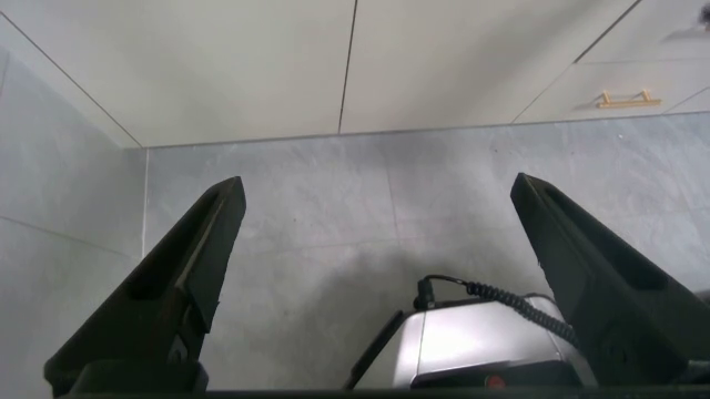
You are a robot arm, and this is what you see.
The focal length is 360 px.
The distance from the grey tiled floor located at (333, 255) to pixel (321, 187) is 162 mm.
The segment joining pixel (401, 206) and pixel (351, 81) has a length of 351 mm.
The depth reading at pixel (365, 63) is 573 mm.
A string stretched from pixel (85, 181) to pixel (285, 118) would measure 349 mm.
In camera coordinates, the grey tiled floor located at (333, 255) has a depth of 810 mm.
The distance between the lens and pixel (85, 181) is 590 mm.
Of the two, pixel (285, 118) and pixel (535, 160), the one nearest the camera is pixel (285, 118).
